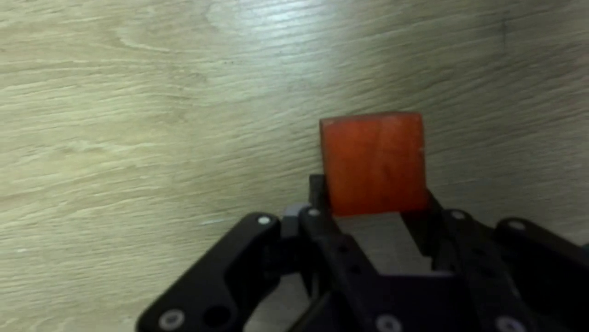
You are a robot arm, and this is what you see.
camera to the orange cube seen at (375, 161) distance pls Maybe 139mm.
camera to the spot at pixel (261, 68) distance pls Maybe 181mm.
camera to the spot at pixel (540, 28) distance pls Maybe 176mm.
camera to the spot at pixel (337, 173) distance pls Maybe 140mm.
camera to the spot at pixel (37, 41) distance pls Maybe 178mm.
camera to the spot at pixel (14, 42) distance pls Maybe 178mm.
